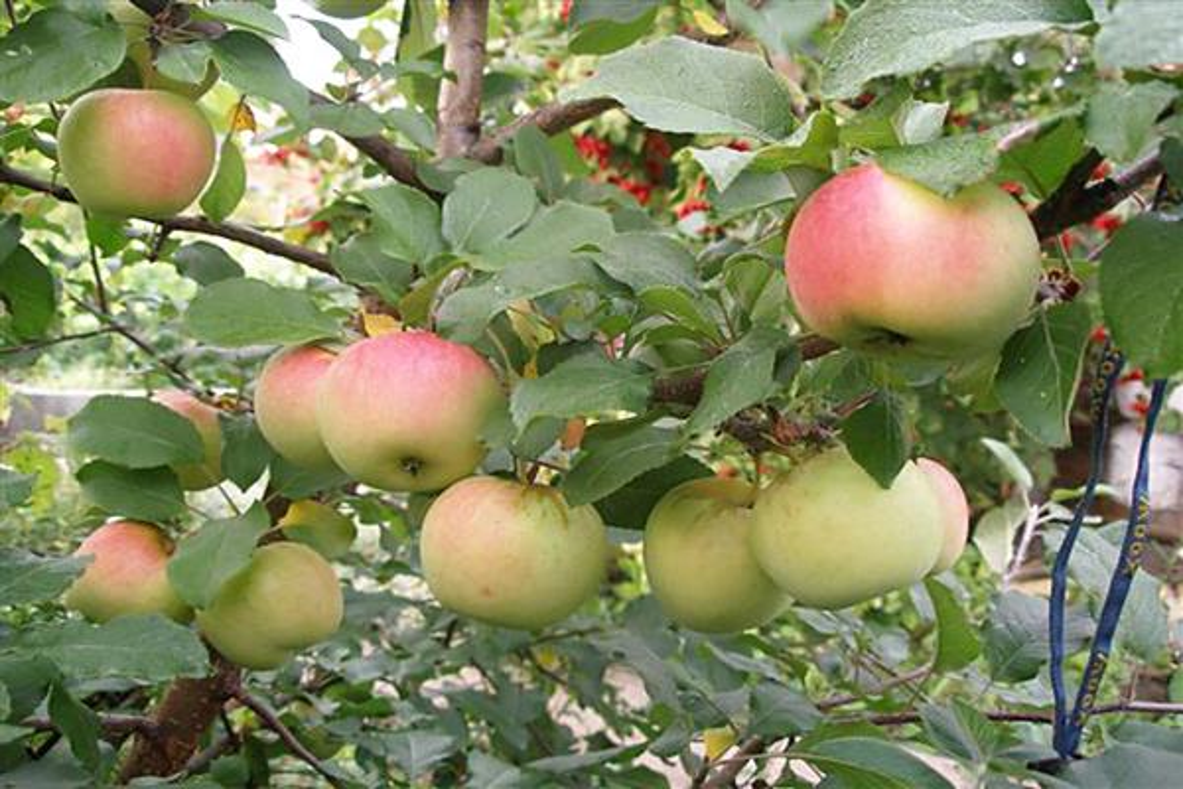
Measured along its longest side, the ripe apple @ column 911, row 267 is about 79 mm.
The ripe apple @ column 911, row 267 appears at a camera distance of 570 mm.
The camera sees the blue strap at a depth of 701 mm.
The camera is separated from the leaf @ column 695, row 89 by 615 mm.
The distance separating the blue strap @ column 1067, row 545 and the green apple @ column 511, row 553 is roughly 214 mm.
